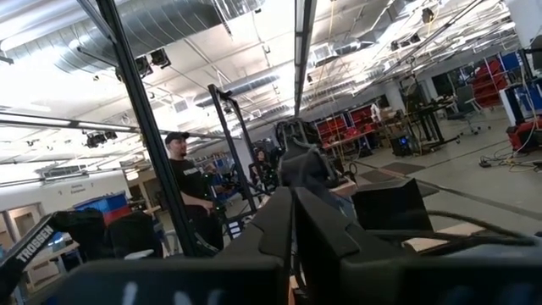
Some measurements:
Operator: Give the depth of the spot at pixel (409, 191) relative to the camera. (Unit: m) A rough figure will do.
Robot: Close to 2.41 m.
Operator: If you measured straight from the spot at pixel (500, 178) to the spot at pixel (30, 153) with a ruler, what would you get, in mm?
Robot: roughly 7150 mm
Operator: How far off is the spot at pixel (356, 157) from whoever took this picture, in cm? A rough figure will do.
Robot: The camera is 561 cm from the spot at pixel (356, 157).
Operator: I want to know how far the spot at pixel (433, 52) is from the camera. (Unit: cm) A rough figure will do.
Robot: Its depth is about 531 cm.
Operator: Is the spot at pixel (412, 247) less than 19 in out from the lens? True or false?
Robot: false
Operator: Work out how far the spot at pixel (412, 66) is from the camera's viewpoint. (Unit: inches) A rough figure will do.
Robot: About 212 in from the camera.
